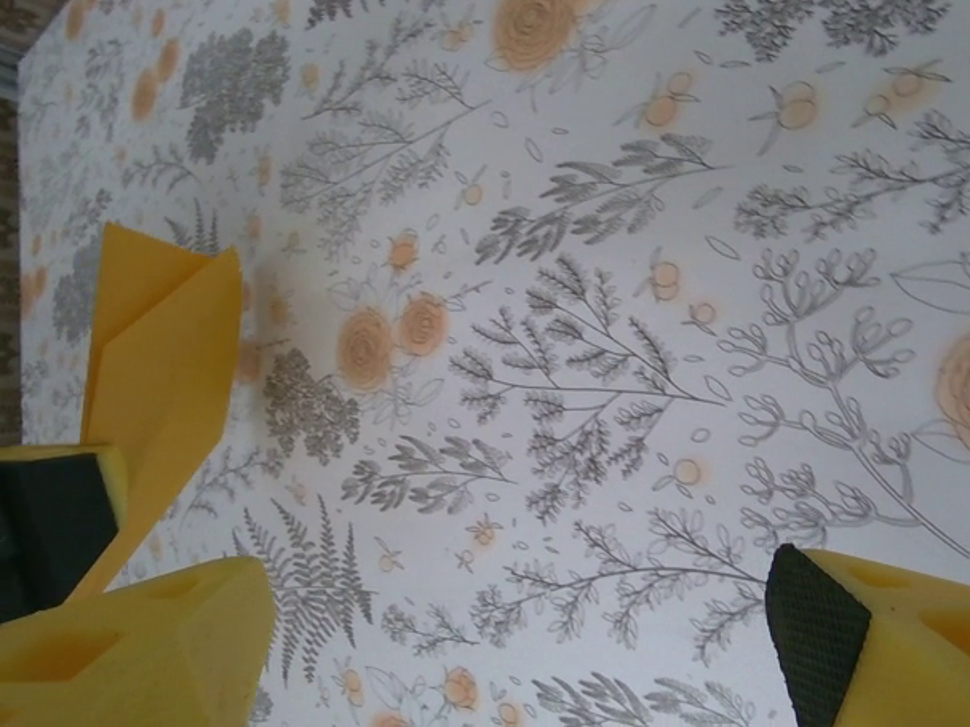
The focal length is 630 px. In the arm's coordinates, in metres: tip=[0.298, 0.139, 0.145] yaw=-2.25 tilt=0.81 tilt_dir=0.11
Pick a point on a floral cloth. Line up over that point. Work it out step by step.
Floral cloth: pixel (630, 251)
Where the gripper would land: (769, 482)
Gap right in the image: about -0.044 m
Gap up in the image: about 0.081 m
Image right, in the arm's axes = (cos(yaw), sin(yaw)) = (cos(-2.25), sin(-2.25)) = (-0.628, -0.778)
Image up, in the arm's axes = (-sin(yaw), cos(yaw)) = (0.778, -0.628)
Move = gap right * image right + gap up * image up = -0.044 * (-0.628, -0.778) + 0.081 * (0.778, -0.628) = (0.091, -0.017) m
Goal = tip + move = (0.298, 0.139) + (0.091, -0.017) = (0.389, 0.122) m
Length of the move = sqrt(0.091^2 + (-0.017)^2) = 0.093 m
Already lined up (within 0.02 m)? 0.093 >= 0.02, so no
